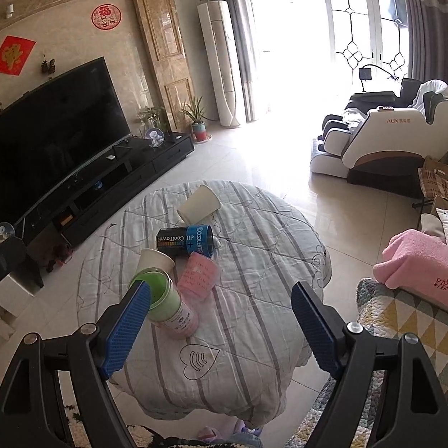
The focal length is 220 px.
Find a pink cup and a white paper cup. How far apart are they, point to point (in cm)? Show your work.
Pink cup: pixel (200, 275), depth ~ 37.1 cm
White paper cup: pixel (202, 202), depth ~ 50.6 cm
Gap in the image plane ~ 13.9 cm
Depth gap = 50.6 - 37.1 = 13.5 cm
Distance = sqrt(gap in the image plane**2 + depth gap**2) = sqrt(13.9**2 + 13.5**2) = 19.4 cm
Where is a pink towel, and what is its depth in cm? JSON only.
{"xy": [404, 270], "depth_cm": 53.3}
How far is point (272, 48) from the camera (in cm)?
230.8
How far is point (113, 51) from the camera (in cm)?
140.3
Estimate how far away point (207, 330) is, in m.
0.350
